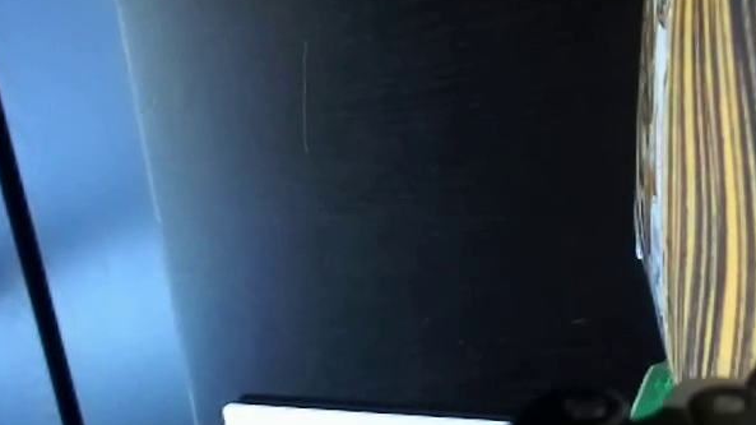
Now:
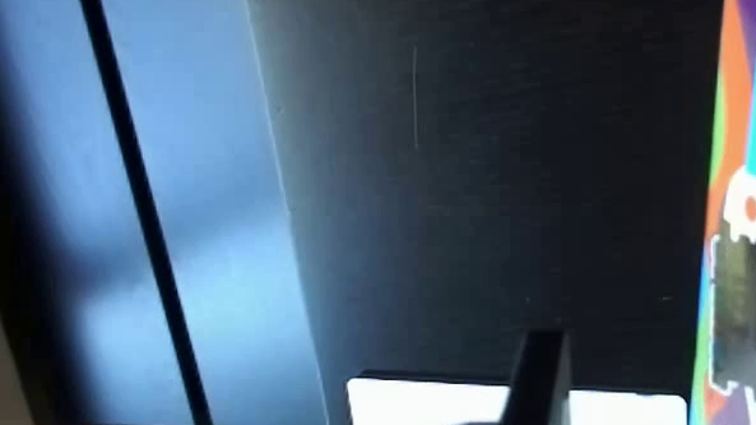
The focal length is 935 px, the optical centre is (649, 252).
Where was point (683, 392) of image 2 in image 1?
hidden
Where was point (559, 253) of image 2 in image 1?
[463, 270]
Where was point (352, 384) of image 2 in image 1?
[229, 410]
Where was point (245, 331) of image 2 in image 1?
[127, 346]
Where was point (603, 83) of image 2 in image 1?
[515, 86]
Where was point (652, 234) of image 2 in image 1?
[565, 251]
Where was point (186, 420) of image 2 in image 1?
out of view
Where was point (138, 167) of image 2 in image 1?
[9, 165]
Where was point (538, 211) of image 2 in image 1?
[441, 223]
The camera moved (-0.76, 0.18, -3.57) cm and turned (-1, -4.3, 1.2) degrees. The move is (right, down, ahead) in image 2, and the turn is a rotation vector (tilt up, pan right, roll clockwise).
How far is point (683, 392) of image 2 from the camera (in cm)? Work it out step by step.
Match in image 1: hidden, so can't triangulate
Depth by eye: about 50.6 cm
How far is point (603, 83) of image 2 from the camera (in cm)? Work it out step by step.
Match in image 1: (515, 86)
Lens distortion: small
Without the rotation = (515, 86) rotated by (1, 4.3, -1.2) degrees = (582, 73)
Shift in x = 582 - 603 = -21 px
Pixels from centre = 582 - 649 = -67 px
Depth = (focal length * move right - pixels from centre * move ahead) / shift = (935 * (-0.76) - (-67) * (-3.57)) / (-21) = (-710.6 - 239.19) / (-21) = -949.79 / (-21) = 45.2 cm
